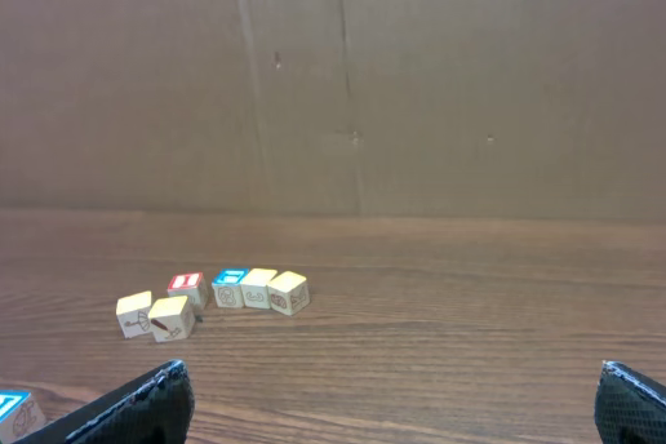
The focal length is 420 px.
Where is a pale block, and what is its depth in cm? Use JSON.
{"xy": [172, 315], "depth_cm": 39.2}
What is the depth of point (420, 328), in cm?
39.8
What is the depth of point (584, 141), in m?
0.550
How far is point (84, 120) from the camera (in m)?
0.682
